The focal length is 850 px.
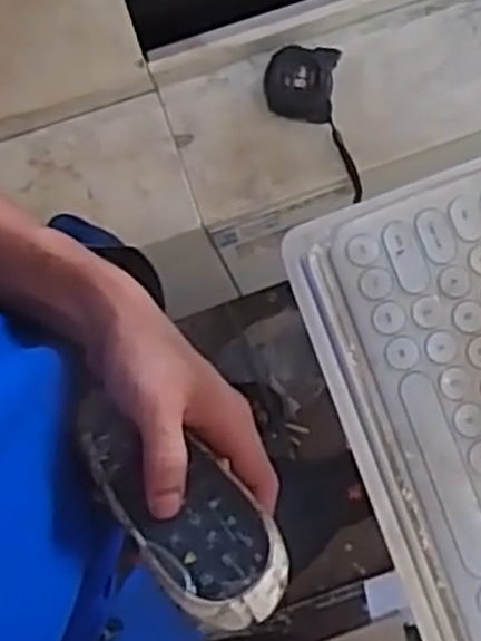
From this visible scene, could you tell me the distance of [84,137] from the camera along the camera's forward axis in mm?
818

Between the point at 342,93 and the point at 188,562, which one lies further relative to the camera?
the point at 342,93

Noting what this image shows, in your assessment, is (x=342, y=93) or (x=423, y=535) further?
(x=342, y=93)

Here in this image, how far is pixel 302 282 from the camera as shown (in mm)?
464

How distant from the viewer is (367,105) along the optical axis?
816mm

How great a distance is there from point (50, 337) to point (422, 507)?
0.721 feet

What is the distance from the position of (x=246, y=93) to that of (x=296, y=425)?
0.859 meters

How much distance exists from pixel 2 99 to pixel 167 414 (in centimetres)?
45.1

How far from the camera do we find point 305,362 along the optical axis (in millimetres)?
1561

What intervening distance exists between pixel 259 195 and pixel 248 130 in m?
0.065

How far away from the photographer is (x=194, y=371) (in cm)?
48.1

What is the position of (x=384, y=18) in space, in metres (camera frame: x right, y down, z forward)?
(0.144, -0.301, 0.807)

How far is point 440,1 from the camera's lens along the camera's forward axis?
80.6 cm

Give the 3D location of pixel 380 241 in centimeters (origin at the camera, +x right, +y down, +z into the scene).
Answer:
(7.4, -4.2, 44.7)

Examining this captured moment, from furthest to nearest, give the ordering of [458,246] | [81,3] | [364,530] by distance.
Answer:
[364,530] → [81,3] → [458,246]

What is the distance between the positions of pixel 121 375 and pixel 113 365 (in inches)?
0.53

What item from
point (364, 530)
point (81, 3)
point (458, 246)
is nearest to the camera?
point (458, 246)

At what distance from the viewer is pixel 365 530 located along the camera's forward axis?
153.3cm

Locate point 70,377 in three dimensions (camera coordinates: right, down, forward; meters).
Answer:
(-0.094, 0.029, 0.503)

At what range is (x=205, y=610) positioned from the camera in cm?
44.3

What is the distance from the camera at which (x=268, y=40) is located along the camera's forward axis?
2.586 feet

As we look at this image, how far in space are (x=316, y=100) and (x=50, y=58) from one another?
0.250m
